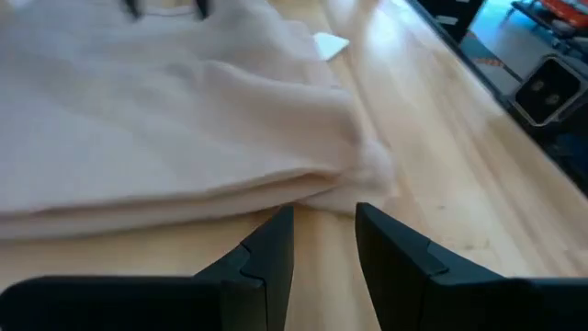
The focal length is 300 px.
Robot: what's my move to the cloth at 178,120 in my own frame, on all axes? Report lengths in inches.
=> left 3 in; up 1 in; forward 2 in
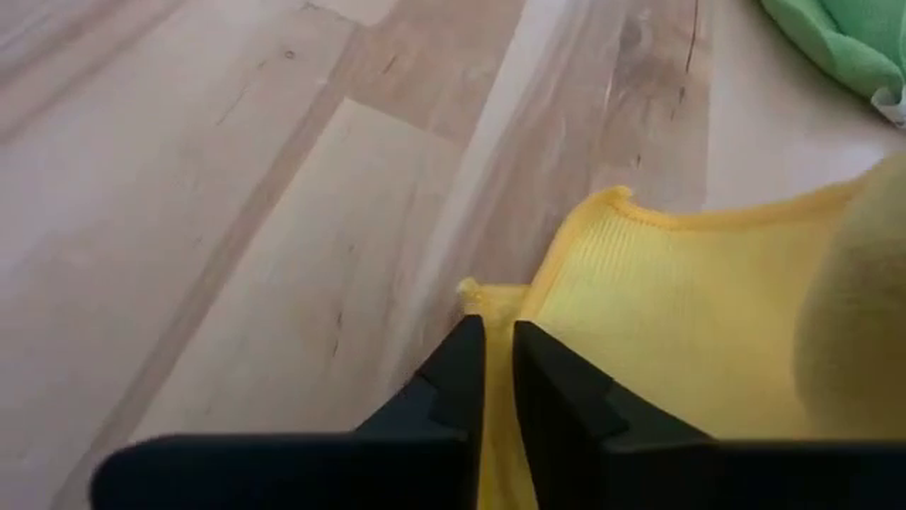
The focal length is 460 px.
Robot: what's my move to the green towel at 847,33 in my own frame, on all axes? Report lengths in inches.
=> right 7 in; up 3 in; forward 6 in
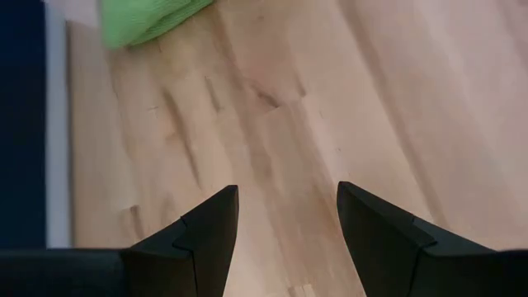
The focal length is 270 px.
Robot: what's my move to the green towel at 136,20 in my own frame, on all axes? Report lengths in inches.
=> left 5 in; up 3 in; forward 6 in
